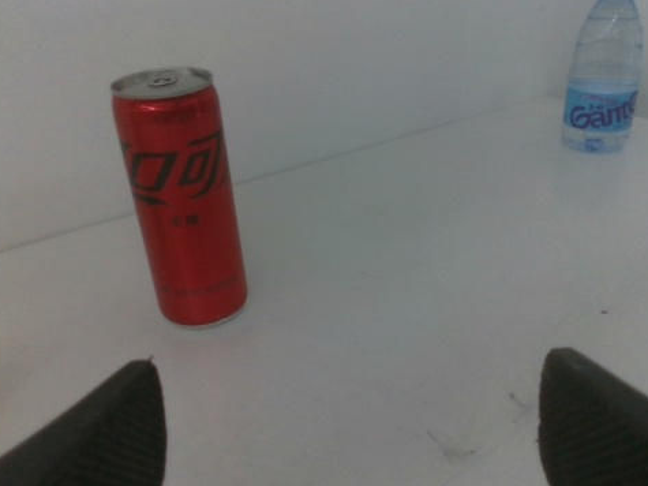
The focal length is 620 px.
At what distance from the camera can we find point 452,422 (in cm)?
31.1

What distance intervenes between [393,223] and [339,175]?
0.380ft

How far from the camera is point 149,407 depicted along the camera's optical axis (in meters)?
0.112

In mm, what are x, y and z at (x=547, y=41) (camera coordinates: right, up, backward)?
(273, 246, -755)

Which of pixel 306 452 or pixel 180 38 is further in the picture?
pixel 180 38

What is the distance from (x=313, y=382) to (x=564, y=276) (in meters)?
0.197

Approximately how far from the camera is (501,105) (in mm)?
754

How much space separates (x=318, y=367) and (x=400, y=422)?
61 mm

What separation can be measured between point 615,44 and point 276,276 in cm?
37.3

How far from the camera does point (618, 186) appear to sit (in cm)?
54.8

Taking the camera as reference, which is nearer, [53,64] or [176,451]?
[176,451]

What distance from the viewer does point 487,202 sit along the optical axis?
535 millimetres

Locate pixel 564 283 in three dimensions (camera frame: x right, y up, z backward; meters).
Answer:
(0.162, -0.027, -0.418)

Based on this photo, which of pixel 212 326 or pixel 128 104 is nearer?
pixel 128 104

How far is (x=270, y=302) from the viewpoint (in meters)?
0.416

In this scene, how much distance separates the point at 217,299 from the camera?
0.377 metres

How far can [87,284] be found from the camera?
444mm

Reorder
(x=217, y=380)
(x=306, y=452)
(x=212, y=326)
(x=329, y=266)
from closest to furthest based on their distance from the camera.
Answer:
1. (x=306, y=452)
2. (x=217, y=380)
3. (x=212, y=326)
4. (x=329, y=266)

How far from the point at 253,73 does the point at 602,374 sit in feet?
1.648

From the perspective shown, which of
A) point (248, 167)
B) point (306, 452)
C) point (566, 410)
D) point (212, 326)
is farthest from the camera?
point (248, 167)

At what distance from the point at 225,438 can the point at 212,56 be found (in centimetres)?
34.6

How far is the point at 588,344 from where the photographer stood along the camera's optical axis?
0.359 meters

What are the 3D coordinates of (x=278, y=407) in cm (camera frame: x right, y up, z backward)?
(-2.4, -8.7, -32.7)
